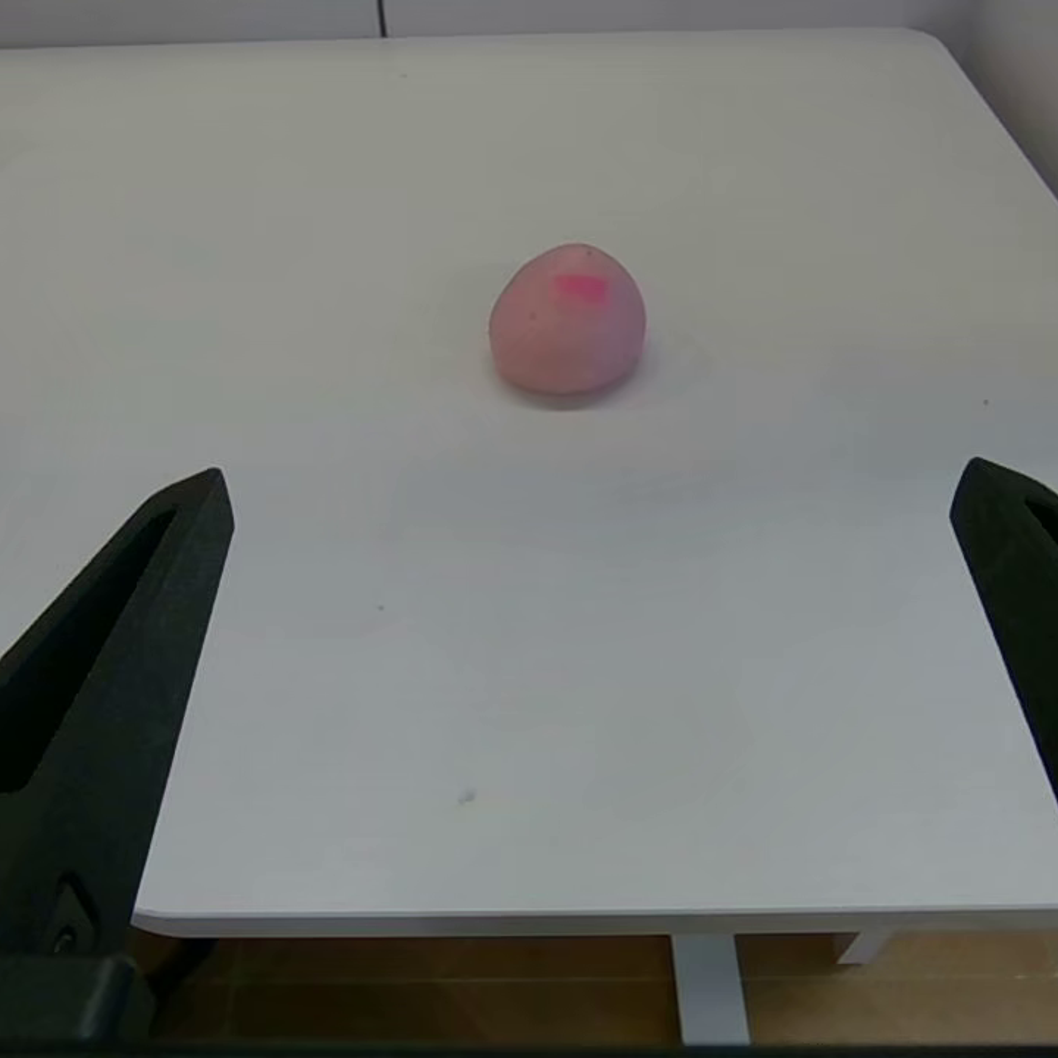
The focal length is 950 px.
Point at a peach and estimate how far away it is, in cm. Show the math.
Location: (567, 322)
Endpoints: (567, 244), (567, 400)
Apparent span = 400 - 244 = 156 px
Physical span ≈ 6.0 cm
Depth = focal length · physical span / apparent span = 950 · 6.0 / 156 = 36.5 cm
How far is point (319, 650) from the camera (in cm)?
30.7
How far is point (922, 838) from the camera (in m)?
0.26
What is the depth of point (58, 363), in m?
0.41
